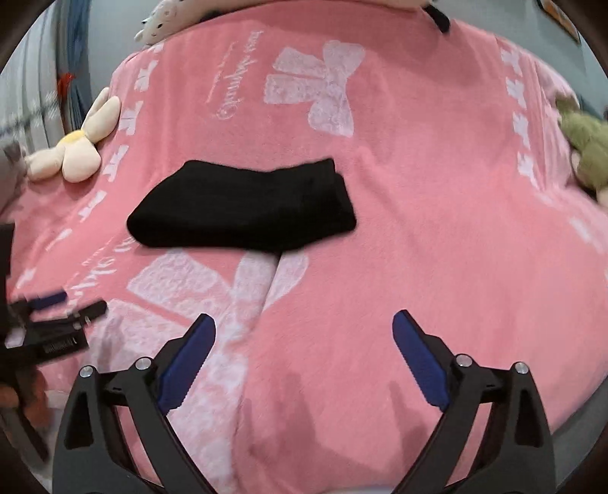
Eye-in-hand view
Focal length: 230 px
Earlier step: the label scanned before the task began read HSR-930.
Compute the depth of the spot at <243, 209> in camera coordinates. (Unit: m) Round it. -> Looks like 0.28 m.
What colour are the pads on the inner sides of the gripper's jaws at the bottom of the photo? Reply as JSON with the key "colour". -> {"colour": "blue"}
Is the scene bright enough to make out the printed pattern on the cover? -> Yes, the scene is lit well enough to see the printed pattern clearly.
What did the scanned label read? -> It read HSR-930.
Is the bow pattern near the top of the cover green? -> No, the bow is white.
